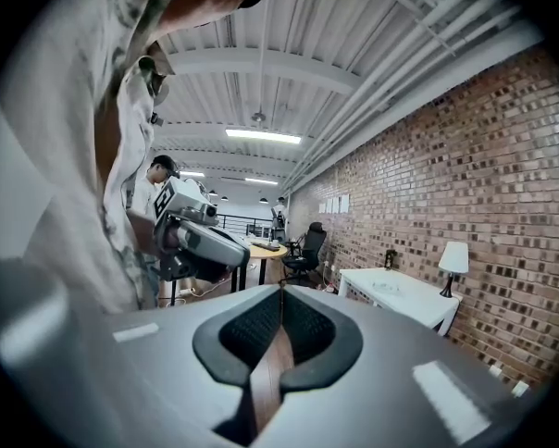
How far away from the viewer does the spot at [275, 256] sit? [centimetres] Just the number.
146
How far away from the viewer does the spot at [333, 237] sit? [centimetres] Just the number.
237
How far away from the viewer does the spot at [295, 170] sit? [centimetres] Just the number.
389
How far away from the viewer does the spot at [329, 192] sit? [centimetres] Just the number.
270
